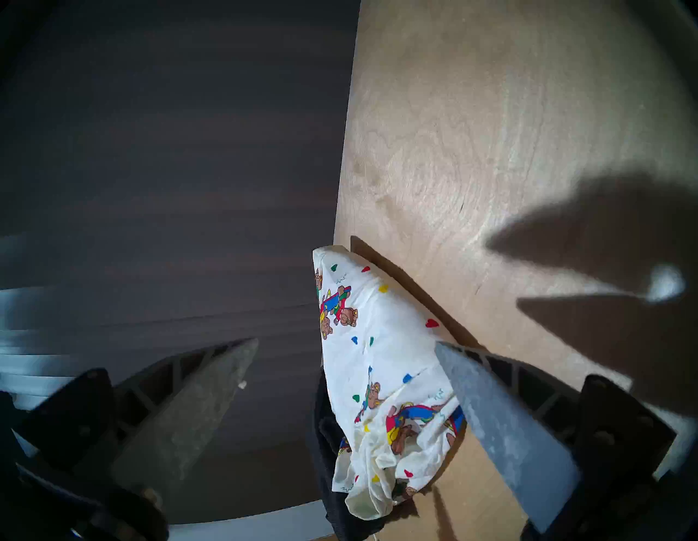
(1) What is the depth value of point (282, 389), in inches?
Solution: 61.5 inches.
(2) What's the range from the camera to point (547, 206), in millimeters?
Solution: 109 millimeters.
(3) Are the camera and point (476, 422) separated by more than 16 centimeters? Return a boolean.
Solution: False
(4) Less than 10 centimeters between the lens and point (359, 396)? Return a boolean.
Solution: False
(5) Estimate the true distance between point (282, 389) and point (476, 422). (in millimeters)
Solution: 1688 millimeters.
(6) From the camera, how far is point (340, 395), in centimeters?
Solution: 29.0 centimeters.
